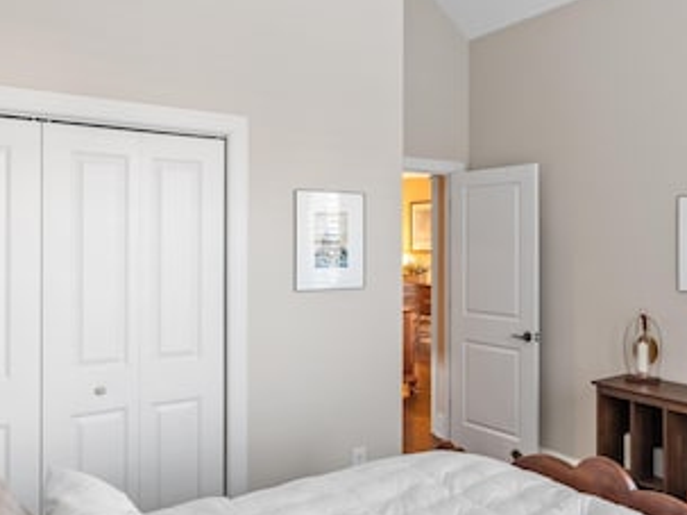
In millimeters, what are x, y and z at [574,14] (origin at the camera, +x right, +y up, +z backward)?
(1414, 1475, -3901)

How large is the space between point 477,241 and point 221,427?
217 cm

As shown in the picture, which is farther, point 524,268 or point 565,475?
point 524,268

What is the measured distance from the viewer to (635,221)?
3.56 m

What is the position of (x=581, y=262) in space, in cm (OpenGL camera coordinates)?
(145, -3, -389)

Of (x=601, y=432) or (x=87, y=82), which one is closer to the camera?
(x=87, y=82)

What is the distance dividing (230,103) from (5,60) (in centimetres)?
85

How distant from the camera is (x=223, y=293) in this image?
10.2ft

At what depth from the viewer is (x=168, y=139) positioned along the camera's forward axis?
2.96m

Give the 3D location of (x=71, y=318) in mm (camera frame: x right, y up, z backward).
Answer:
(-1040, -238, -2796)

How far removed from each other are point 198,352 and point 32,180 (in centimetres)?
95

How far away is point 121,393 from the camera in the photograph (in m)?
2.89

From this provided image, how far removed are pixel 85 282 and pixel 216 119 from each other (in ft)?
2.85

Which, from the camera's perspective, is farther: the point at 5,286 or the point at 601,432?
the point at 601,432

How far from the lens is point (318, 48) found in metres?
3.31

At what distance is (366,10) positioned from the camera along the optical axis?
3.45 m

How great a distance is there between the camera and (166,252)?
297 centimetres

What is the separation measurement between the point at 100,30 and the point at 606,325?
2.96 meters

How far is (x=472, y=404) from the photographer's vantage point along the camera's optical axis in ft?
14.9

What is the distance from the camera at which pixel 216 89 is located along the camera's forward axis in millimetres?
3057

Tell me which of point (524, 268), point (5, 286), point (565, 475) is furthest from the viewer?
point (524, 268)

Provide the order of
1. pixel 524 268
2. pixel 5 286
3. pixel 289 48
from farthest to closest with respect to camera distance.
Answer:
pixel 524 268
pixel 289 48
pixel 5 286

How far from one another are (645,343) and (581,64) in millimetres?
1696
